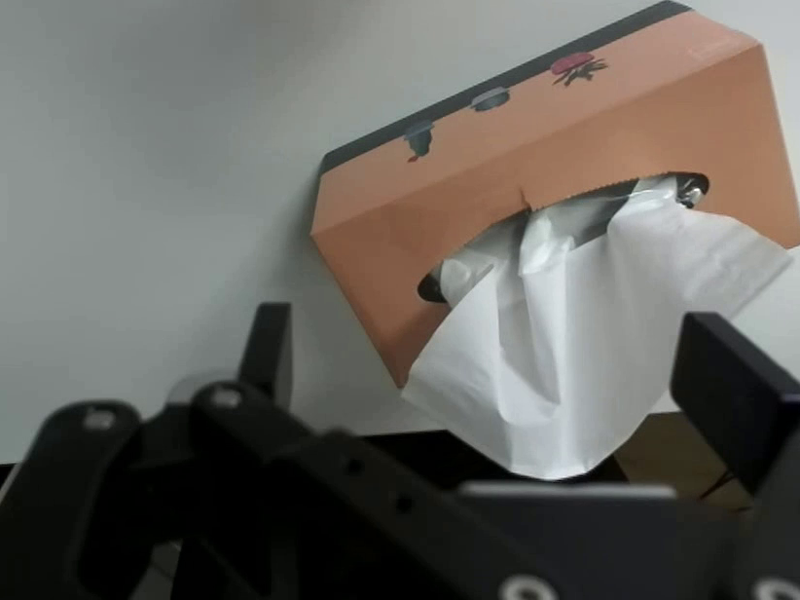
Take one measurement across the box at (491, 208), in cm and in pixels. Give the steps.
True span ≈ 23.5 cm
Opposite edges: (328, 266), (775, 107)
Span in pixels = √((775 - 328)² + (266 - 107)²) = 474 px
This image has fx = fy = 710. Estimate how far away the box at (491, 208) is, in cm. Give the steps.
Depth = focal length · true span / span in pixels = 710 · 23.5 / 474 = 35.2 cm
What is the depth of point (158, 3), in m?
0.45
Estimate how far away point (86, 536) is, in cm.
8.6
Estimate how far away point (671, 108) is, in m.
0.34
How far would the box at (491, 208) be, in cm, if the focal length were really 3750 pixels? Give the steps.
Depth = focal length · true span / span in pixels = 3750 · 23.5 / 474 = 185.9 cm
